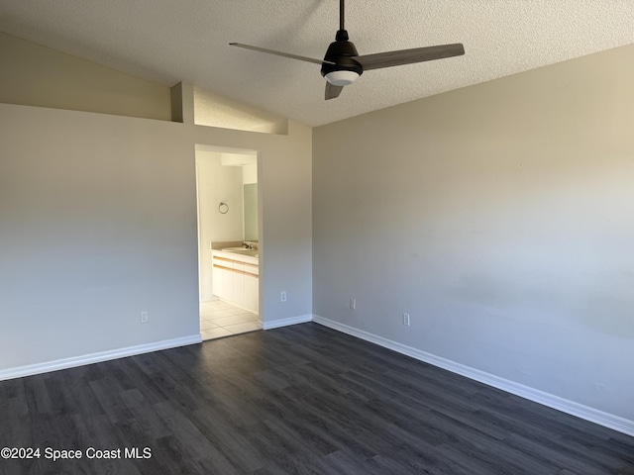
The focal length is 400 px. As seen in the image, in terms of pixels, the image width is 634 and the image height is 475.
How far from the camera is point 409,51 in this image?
2205 mm

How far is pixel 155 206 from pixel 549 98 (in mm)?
3702

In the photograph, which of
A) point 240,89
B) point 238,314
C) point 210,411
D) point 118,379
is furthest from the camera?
point 238,314

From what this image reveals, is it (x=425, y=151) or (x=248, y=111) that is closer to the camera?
(x=425, y=151)

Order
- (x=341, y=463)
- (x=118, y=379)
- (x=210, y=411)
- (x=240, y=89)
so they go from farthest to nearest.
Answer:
(x=240, y=89) → (x=118, y=379) → (x=210, y=411) → (x=341, y=463)

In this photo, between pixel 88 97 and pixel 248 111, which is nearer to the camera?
pixel 88 97

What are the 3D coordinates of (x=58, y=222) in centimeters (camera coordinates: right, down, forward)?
(-239, -14, 373)

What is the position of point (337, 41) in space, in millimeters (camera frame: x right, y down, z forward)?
(116, -1121, 2289)

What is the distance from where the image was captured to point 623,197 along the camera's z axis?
262 centimetres

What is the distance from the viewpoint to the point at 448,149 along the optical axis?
365 centimetres

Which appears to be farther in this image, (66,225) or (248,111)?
(248,111)

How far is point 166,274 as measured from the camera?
4.34 meters

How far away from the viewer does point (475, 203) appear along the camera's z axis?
346cm

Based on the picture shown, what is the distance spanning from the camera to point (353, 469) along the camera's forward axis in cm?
233

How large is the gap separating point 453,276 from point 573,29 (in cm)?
205

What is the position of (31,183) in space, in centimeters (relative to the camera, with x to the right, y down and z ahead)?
(-256, -48, 360)

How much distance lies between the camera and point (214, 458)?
2.43 metres

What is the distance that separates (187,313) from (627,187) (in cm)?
412

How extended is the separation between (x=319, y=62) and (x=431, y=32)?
1.07m

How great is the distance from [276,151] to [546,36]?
313 centimetres

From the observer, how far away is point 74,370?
376 centimetres

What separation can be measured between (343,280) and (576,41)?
322cm

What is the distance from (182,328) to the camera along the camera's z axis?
446 cm
